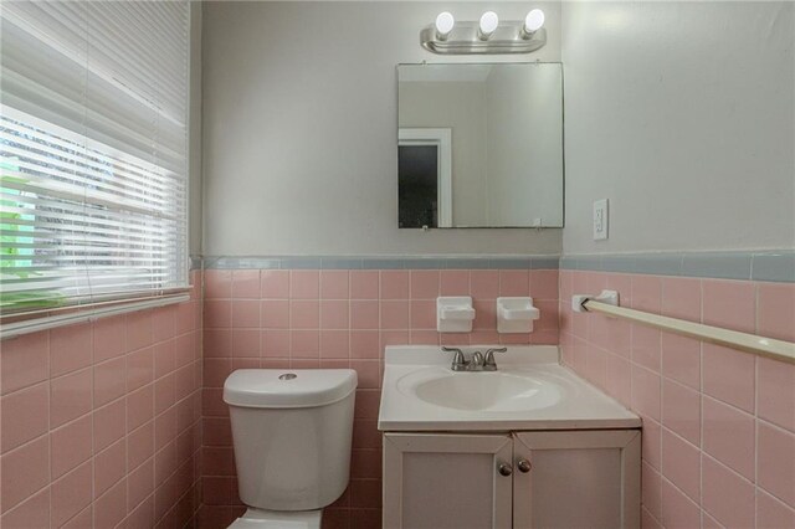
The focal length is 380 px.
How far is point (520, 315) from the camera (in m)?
1.46
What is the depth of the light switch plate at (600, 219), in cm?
117.4
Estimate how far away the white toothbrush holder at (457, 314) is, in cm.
144.9
